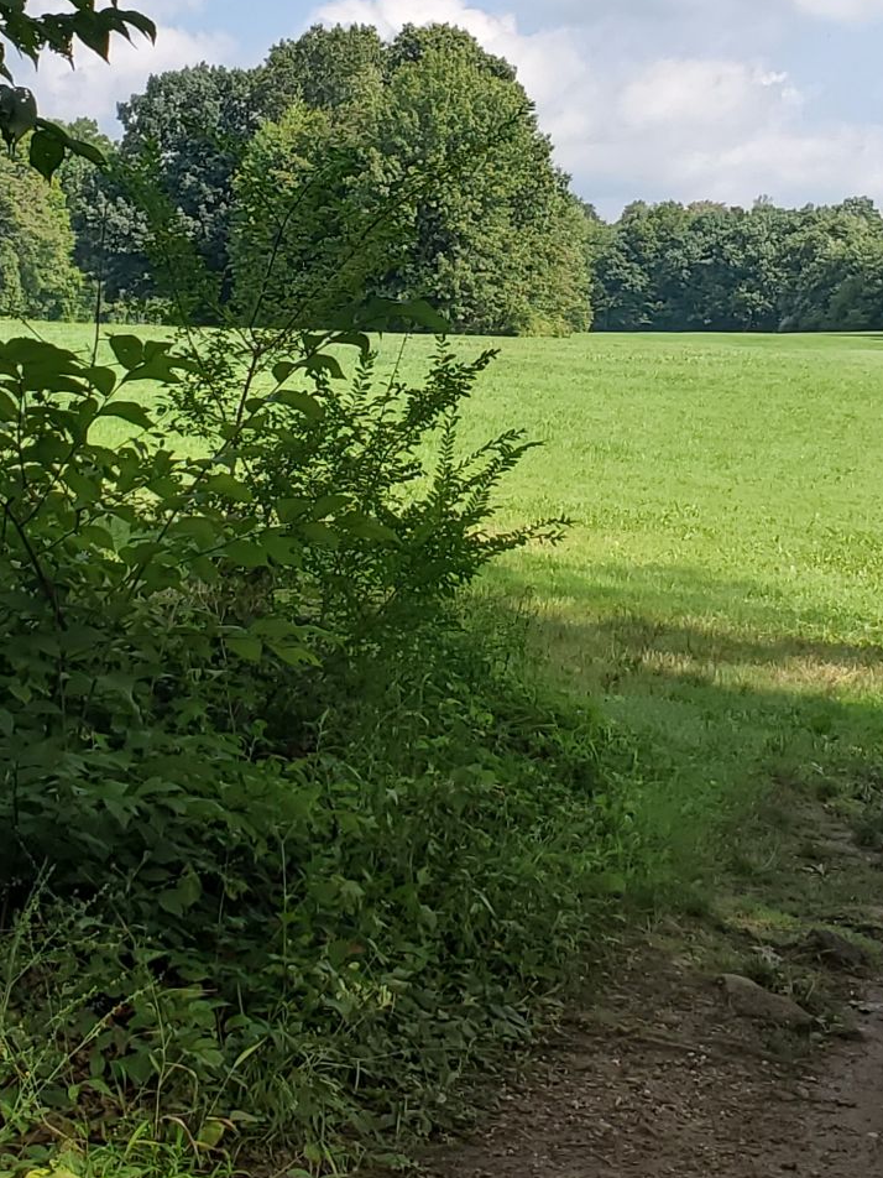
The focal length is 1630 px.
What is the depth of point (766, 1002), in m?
5.711
